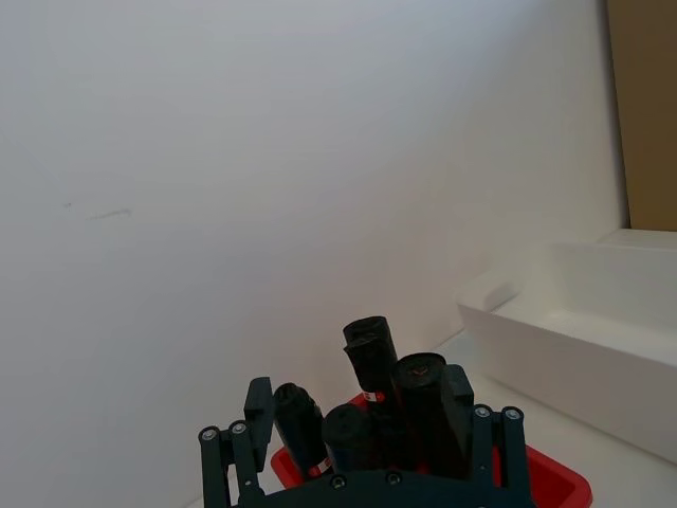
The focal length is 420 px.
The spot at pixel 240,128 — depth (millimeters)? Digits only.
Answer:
478
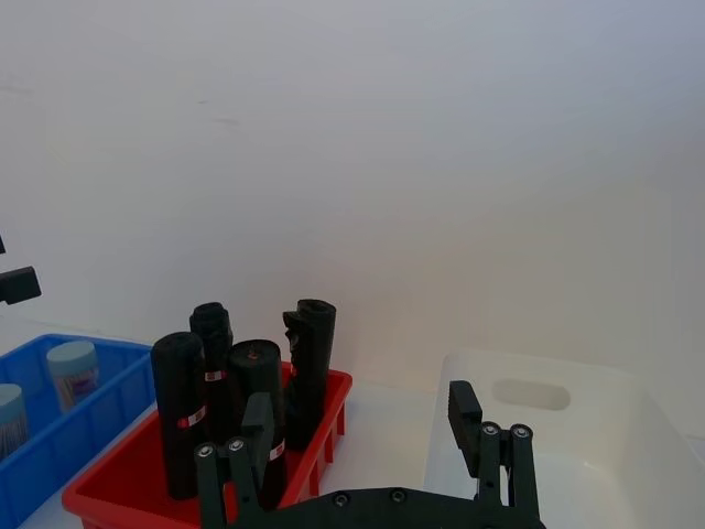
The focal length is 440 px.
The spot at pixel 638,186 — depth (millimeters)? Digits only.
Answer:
447
